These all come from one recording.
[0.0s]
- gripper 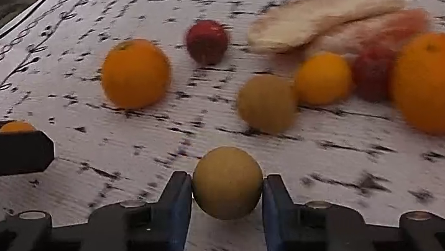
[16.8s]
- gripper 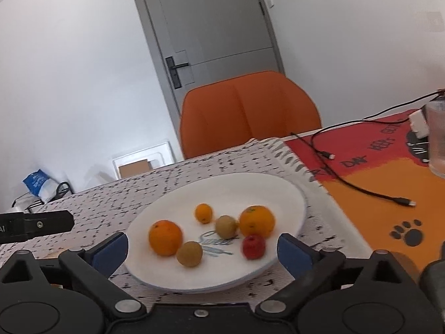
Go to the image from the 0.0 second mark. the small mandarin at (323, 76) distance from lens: 20.6 cm.
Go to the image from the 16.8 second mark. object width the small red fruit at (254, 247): 2.3 cm.
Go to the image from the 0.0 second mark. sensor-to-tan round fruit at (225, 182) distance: 13.2 cm.
